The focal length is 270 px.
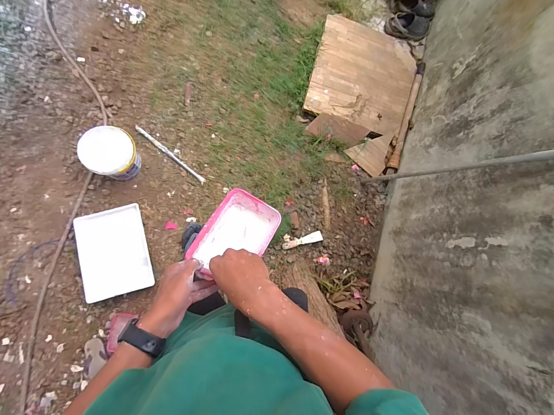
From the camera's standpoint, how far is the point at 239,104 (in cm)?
135.7

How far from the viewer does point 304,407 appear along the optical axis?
0.877 ft

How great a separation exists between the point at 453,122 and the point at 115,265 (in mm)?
1544

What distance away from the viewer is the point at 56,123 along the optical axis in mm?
1272

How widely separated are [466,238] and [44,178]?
1.762 metres

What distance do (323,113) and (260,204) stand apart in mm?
1002

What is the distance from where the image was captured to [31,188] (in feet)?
4.047

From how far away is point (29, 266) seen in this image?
117.5 cm

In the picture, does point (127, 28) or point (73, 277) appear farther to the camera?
point (127, 28)

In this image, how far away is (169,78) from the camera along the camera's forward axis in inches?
52.19

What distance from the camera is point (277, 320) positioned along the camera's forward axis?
0.360 metres

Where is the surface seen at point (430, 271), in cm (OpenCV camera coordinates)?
(55.9, 23.3, 96.5)

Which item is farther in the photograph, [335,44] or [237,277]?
[335,44]

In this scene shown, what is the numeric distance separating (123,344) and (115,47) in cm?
151.6

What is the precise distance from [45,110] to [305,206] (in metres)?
1.337

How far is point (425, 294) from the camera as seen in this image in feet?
3.129

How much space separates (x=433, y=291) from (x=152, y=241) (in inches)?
46.20

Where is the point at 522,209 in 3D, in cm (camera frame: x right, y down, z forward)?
(65.9, 0.5, 71.0)

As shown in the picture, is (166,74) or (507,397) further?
(166,74)

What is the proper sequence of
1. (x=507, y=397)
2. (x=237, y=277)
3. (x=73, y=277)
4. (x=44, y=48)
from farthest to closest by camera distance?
1. (x=44, y=48)
2. (x=73, y=277)
3. (x=507, y=397)
4. (x=237, y=277)

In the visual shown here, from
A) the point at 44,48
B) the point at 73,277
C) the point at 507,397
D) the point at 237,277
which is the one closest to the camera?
the point at 237,277

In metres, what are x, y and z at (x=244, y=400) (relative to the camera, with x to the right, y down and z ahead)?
(-0.034, 0.204, 0.280)

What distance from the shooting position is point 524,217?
27.56 inches
